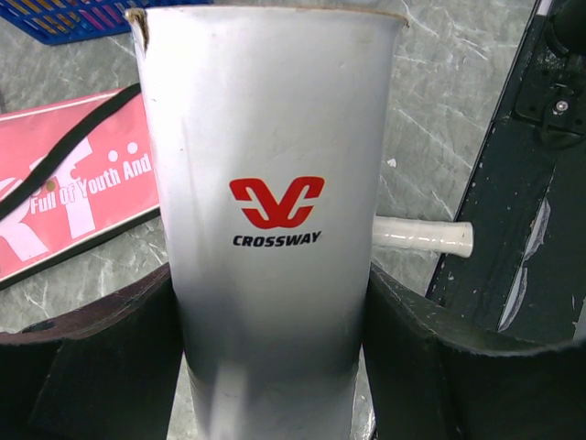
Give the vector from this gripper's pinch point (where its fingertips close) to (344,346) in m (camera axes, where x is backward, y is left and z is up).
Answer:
(0.040, -0.022, -0.020)

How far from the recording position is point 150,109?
80 mm

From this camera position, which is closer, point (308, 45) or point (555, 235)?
point (308, 45)

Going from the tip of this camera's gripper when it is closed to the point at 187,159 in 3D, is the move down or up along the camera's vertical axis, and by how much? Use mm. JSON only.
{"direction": "up", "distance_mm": 31}

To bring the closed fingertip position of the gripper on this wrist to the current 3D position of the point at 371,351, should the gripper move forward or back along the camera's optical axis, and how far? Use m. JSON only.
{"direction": "back", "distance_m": 0.034}

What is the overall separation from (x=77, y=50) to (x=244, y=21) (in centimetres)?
50.9

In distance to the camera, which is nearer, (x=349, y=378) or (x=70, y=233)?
(x=349, y=378)

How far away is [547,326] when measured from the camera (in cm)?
29.9

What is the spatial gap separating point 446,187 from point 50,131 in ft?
1.372

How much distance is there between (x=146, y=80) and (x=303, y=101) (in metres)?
0.035

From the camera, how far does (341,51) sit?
0.068 metres

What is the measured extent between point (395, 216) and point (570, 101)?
0.195 metres

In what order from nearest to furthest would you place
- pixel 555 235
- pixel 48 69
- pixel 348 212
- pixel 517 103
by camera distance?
pixel 348 212, pixel 555 235, pixel 517 103, pixel 48 69

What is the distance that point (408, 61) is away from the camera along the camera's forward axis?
375 millimetres

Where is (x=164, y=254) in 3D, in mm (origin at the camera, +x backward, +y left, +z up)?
(-374, 133, -33)

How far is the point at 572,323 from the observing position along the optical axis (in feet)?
0.973

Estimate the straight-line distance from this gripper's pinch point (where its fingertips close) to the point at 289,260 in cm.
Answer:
6.5

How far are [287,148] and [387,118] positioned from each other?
0.322 meters

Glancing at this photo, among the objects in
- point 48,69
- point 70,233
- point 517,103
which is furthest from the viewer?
point 48,69

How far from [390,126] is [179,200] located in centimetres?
32.0

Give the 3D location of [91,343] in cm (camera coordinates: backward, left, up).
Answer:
(-6.9, 3.9, -2.3)

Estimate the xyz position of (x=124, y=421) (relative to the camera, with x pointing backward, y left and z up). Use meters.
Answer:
(-0.083, 0.039, -0.047)

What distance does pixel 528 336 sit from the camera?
0.299 meters

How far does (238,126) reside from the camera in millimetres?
71

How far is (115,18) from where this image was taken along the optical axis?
0.421 m

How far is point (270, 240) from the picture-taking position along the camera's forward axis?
82 mm

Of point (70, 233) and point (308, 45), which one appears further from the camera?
point (70, 233)
